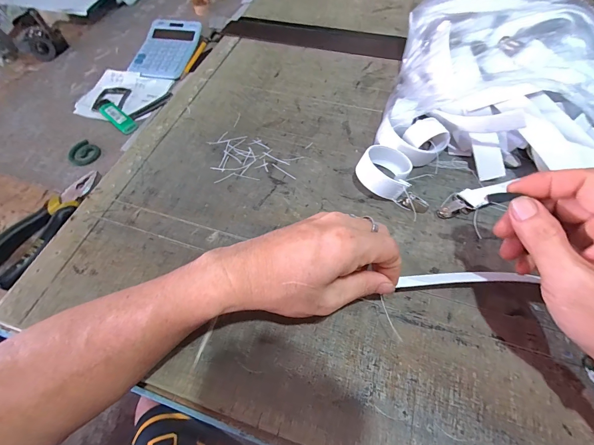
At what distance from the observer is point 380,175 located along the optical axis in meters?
0.309

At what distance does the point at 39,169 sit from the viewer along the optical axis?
1.290 ft

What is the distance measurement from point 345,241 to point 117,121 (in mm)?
405

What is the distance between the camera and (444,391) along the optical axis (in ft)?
0.762

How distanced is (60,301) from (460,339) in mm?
368

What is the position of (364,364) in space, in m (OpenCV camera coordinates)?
(0.056, 0.118, 0.245)

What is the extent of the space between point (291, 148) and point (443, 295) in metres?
0.238

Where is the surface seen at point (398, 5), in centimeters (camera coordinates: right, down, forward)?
(19.0, -40.6, 55.3)

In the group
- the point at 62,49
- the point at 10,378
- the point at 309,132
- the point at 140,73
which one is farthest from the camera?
the point at 62,49

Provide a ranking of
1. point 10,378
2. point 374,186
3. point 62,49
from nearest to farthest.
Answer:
point 10,378 < point 374,186 < point 62,49

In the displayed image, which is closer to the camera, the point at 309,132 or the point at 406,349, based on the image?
the point at 406,349

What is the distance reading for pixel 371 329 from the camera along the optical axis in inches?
10.18

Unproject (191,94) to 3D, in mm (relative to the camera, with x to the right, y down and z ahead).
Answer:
(-156, -190, 438)

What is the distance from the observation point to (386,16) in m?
0.535

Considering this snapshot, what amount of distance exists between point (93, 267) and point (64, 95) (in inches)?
13.96

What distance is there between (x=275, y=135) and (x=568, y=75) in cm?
31.0

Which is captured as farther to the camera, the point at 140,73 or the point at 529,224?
the point at 140,73

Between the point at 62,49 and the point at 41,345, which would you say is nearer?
the point at 41,345

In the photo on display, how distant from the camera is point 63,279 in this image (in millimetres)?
294

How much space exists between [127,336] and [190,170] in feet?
0.706

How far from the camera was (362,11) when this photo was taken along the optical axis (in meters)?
0.550

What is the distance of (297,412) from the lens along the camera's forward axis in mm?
230

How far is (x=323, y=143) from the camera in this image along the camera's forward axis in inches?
14.95
